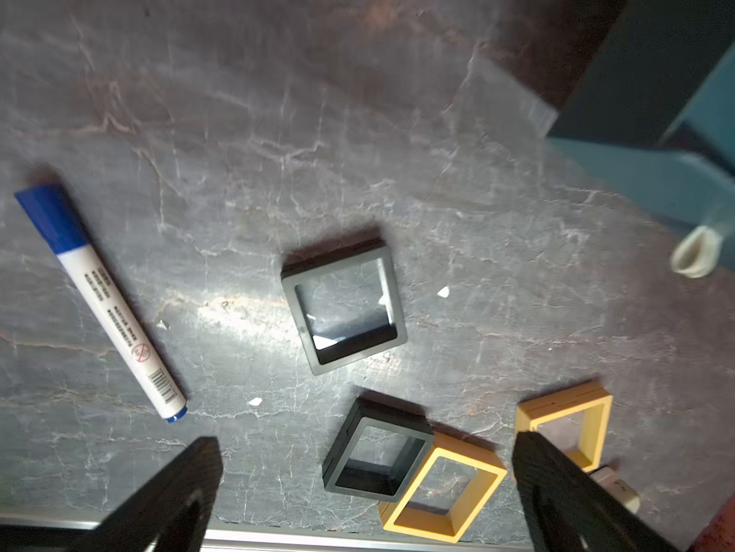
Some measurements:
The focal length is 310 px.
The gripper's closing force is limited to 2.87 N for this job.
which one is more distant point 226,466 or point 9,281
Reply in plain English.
Point 226,466, by depth.
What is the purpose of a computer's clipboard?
It temporarily holds copied or cut data so that it can be pasted elsewhere.
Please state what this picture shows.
The picture shows a blue-capped marker and several hollow square frames on a grey, marble-patterned surface, with dark gripper fingers at the lower edge.
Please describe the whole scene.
A white marker with a blue cap lies on the left of a grey surface with pale veins, and dark and yellow square frames are placed in the centre and lower right. Part of a blue and black object with a pale loop occupies the upper right. Two dark gripper fingers extend into view from the bottom.
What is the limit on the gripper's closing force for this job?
2.87 N.
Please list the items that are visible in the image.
A marker, dark and yellow square frames, a blue and black object with a pale loop, and two gripper fingers are visible.
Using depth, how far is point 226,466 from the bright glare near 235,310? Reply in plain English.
Close to 4.8 inches.
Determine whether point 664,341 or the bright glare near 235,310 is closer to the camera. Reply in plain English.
It's the bright glare near 235,310.
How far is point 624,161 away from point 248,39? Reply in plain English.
The distance is about 7.4 inches.
